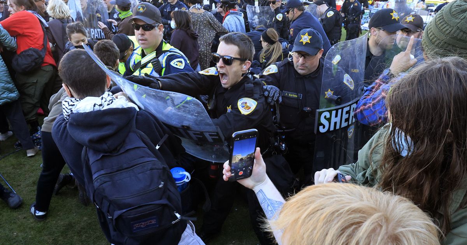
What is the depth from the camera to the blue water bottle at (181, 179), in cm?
214.5
